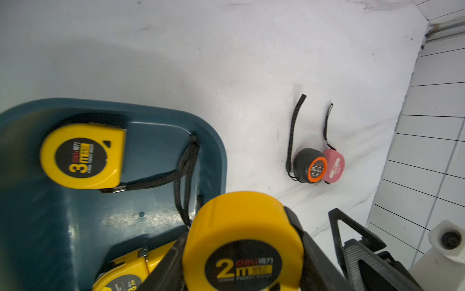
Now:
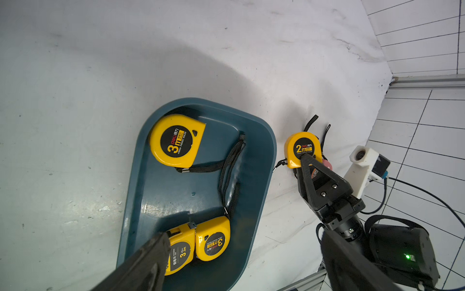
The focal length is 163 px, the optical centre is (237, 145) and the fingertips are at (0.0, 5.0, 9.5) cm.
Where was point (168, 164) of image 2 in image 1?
[78, 187]
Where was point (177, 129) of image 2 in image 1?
[77, 143]
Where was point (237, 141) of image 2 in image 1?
[189, 144]
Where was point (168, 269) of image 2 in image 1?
out of view
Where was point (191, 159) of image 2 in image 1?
[114, 176]
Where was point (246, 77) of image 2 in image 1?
[186, 62]
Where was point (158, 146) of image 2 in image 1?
[54, 167]
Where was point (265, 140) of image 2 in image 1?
[213, 143]
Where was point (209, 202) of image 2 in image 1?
[168, 221]
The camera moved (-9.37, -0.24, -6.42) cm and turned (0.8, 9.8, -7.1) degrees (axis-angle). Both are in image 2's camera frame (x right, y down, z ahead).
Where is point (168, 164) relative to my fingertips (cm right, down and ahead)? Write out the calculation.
In image 1: (78, 187)
Lens distortion: small
With the camera's turn undone = (78, 187) rotated by (-0.8, -9.8, 7.1) degrees = (6, 173)
Disparity in x = 6 - 168 = -162 px
Pixels from centre = 6 - 237 = -231 px
Depth = (focal length · move right - pixels from centre · move ahead) / disparity = (163 · (-9.37) - (-231) · (-6.42)) / (-162) = (-1527.31 - 1483.02) / (-162) = -3010.33 / (-162) = 18.6 cm
Right of the camera ≈ -7.9 cm
Down from the camera ≈ 2.0 cm
From the fingertips = (right, down, depth) - fingertips = (-7.9, 2.0, 18.6) - (0.0, 5.0, 9.5) = (-7.9, -3.0, 9.1) cm
If I closed now, would that point be between the fingertips? no
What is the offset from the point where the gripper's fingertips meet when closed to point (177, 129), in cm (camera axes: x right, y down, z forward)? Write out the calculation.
In image 1: (77, 143)
Lens distortion: small
With the camera's turn undone = (77, 143) rotated by (-0.8, -9.8, 7.1) degrees = (13, 119)
Disparity in x = 13 - 177 = -164 px
Pixels from centre = 13 - 237 = -224 px
Depth = (focal length · move right - pixels from centre · move ahead) / disparity = (163 · (-9.37) - (-224) · (-6.42)) / (-164) = (-1527.31 - 1438.08) / (-164) = -2965.39 / (-164) = 18.1 cm
Right of the camera ≈ -6.7 cm
Down from the camera ≈ -1.6 cm
From the fingertips = (right, down, depth) - fingertips = (-6.7, -1.6, 18.1) - (0.0, 5.0, 9.5) = (-6.7, -6.6, 8.6) cm
If I closed now, would that point be between the fingertips? no
